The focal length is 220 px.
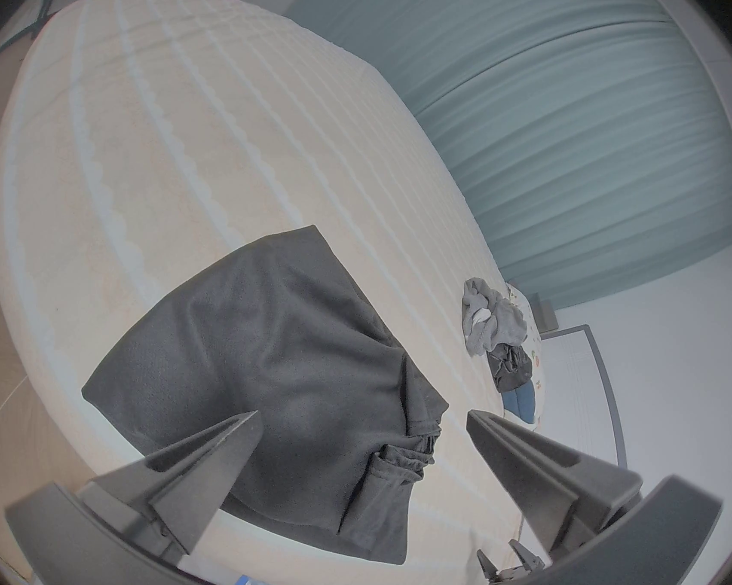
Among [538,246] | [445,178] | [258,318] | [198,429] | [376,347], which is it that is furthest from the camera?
[538,246]

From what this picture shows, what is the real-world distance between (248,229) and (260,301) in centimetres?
6.9

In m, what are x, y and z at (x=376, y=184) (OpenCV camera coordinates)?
(0.019, -0.191, 0.377)

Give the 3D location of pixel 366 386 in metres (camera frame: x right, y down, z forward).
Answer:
(0.000, 0.089, 0.201)

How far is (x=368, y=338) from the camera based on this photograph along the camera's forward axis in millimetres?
213

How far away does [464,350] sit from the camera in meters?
0.435

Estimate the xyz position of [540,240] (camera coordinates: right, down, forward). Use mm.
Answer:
(1164, -361, 1247)

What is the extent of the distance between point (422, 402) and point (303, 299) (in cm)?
17.9

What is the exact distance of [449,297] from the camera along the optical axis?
452 mm

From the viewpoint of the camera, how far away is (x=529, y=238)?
1279 millimetres

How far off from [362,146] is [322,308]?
356 mm

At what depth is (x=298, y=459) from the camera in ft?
0.432

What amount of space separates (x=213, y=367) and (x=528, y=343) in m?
1.079

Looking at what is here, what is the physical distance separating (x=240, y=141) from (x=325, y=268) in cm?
17.1

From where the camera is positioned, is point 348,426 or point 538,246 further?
point 538,246

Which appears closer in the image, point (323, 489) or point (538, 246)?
point (323, 489)

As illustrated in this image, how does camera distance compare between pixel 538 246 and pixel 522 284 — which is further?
pixel 522 284

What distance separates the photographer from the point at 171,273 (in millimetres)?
122

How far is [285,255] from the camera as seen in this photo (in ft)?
0.607

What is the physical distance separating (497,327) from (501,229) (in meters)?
1.192

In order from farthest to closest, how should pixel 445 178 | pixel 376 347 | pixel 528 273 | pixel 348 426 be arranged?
pixel 528 273, pixel 445 178, pixel 376 347, pixel 348 426

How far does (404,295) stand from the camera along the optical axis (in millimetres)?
323

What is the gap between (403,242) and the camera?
1.229ft
